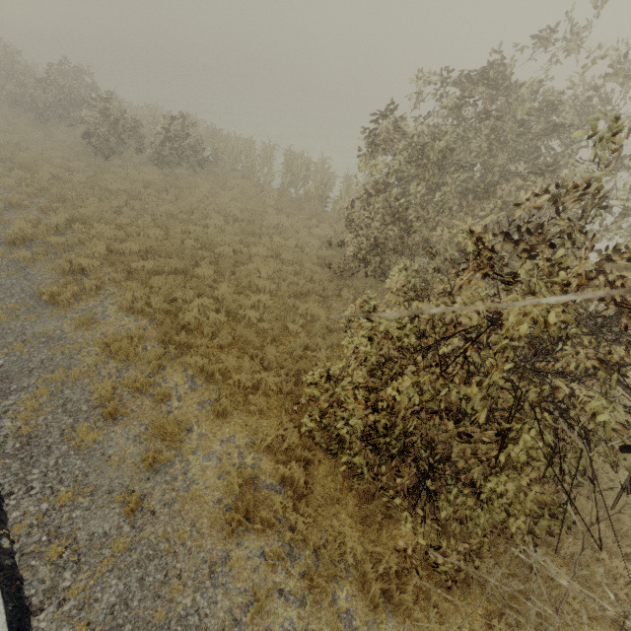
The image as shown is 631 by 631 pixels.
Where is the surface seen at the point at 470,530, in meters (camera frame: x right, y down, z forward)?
(1.97, 2.74, 4.01)

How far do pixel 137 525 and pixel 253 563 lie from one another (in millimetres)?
1839

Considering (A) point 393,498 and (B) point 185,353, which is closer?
(A) point 393,498

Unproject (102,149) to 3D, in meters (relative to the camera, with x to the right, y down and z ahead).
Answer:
(-10.82, -8.43, 16.00)

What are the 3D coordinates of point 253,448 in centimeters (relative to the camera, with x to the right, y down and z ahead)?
(-117, 252, 599)

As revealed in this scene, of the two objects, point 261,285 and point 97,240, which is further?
point 97,240

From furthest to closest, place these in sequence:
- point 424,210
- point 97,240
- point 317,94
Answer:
1. point 317,94
2. point 97,240
3. point 424,210

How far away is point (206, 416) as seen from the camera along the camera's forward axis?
629 cm

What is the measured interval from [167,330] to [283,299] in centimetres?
351

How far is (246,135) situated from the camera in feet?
94.3

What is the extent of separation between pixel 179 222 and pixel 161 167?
6.36m

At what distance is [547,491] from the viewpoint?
12.9ft

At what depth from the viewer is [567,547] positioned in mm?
5359

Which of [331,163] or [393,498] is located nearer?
[393,498]

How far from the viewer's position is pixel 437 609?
4.59 meters

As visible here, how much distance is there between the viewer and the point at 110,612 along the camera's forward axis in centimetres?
399

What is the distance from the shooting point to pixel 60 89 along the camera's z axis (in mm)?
19219

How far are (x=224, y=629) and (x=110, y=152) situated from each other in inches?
832

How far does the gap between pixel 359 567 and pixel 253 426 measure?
9.17 feet

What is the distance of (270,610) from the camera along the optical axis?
423cm

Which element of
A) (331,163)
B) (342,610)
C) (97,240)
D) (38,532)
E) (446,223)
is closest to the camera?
(342,610)

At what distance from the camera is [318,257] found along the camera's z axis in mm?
12227
